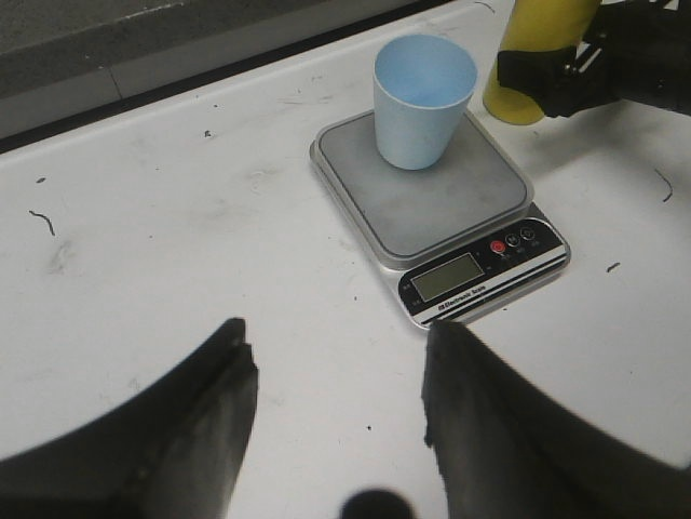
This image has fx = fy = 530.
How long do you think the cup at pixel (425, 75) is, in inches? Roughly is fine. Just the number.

4

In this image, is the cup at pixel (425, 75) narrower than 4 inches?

yes

